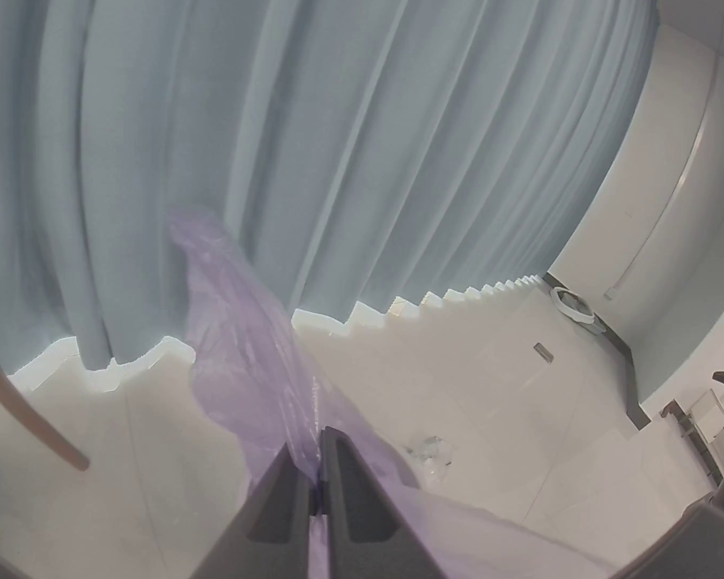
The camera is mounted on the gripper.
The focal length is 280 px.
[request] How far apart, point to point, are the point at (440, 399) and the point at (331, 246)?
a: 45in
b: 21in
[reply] b
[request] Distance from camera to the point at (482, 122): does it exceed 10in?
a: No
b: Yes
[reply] b
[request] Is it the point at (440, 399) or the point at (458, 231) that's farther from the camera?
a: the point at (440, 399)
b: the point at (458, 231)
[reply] b
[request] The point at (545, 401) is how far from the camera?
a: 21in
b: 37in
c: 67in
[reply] b
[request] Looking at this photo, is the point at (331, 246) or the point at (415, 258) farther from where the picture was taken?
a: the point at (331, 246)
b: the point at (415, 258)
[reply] b
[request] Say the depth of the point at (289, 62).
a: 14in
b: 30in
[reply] a
